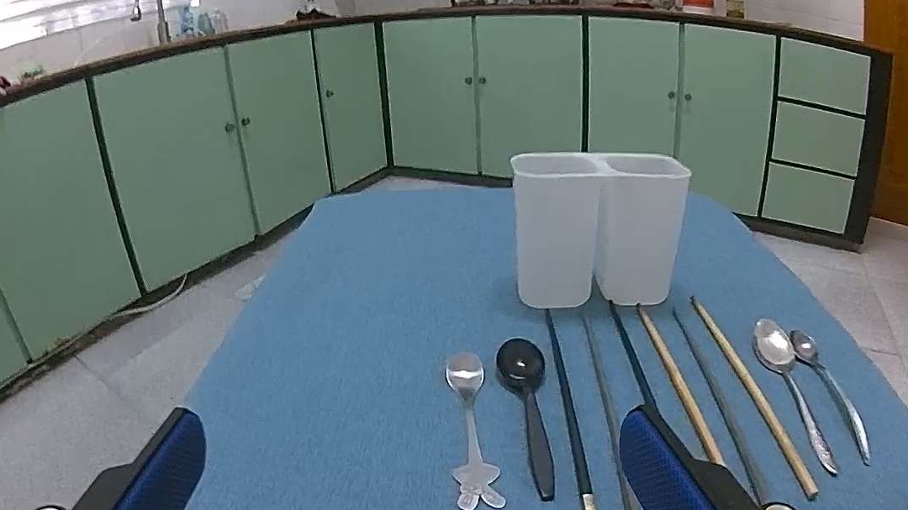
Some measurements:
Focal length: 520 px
Claim one: the white cup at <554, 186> sits left of the wooden chopstick at <736, 364>. Claim two: the white cup sits right of the wooden chopstick at <736, 364>. Which claim is true, the second claim or the first claim?
The first claim.

If the picture loses rows of pixels from its top, does the black chopstick at <568, 405> outlast the white cup?
Yes.

To hold on to the wooden chopstick at <736, 364> for as long as possible while panning, which way should the camera go, left or right?
Right.

